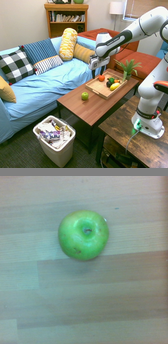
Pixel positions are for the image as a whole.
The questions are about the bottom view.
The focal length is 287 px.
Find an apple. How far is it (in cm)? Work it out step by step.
Position in the image: (83, 234)
Edge pixels: (58, 235), (108, 235)
Span in pixels = 108 − 58 = 50 px
Actual span ≈ 6.8 cm
Distance from the camera = focal length × actual span ÷ span in pixels = 287 × 6.8 ÷ 50 = 39.0 cm
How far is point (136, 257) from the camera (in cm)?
41.6
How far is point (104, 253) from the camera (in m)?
0.417
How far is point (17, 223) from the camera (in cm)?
42.3
